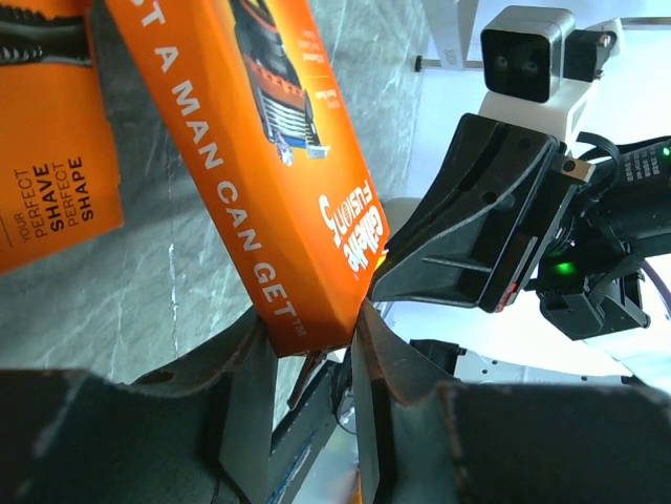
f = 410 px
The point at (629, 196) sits 25 cm from the camera.
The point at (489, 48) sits 23 cm from the camera.
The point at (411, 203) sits 56 cm from the camera.
